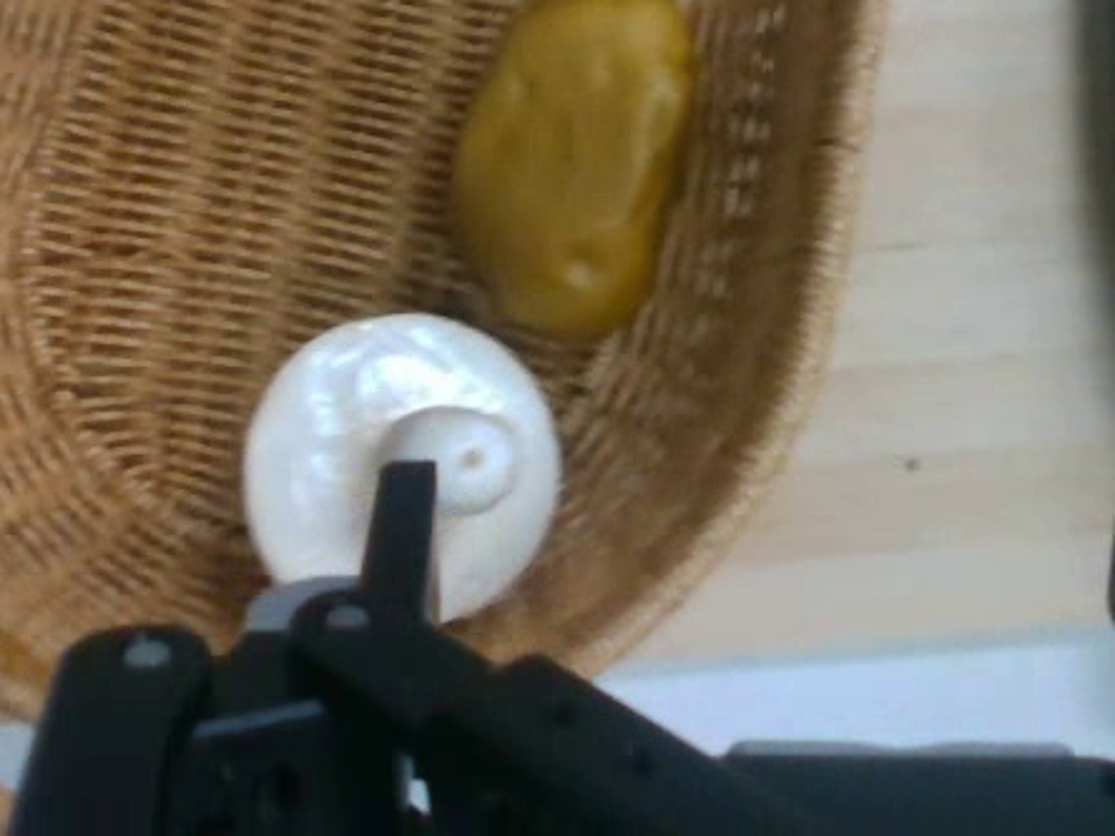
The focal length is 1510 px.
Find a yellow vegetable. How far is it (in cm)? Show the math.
Location: (576, 121)
Edges: (464, 131), (673, 177)
Size in pixels = sqrt((673 - 464)**2 + (177 - 131)**2) = 214 px
True size ~ 5.3 cm
Distance from the camera = focal length * true size / size in pixels = 1510 * 5.3 / 214 = 37.4 cm
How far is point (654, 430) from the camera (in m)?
0.38
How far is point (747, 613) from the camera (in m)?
0.39
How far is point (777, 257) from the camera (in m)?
0.36
